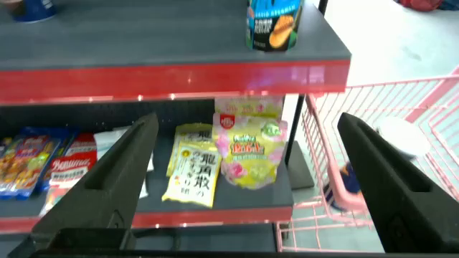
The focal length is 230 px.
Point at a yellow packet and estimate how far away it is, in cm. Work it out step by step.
Position in the image: (192, 172)
Endpoints: (174, 169), (216, 177)
Apparent size = sqrt((216 - 174)**2 + (177 - 169)**2) = 43 px
True size ~ 11.8 cm
Depth = focal length * true size / apparent size = 230 * 11.8 / 43 = 63.1 cm
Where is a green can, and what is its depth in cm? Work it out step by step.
Position in the image: (272, 25)
Endpoints: (247, 25), (297, 25)
Apparent size = 297 - 247 = 50 px
True size ~ 5.9 cm
Depth = focal length * true size / apparent size = 230 * 5.9 / 50 = 27.1 cm
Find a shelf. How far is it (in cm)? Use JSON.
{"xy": [172, 75], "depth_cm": 28.1}
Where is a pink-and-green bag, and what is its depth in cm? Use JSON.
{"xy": [251, 147], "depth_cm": 55.2}
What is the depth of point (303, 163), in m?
1.229
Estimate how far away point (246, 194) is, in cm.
61.9
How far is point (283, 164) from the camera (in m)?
0.678
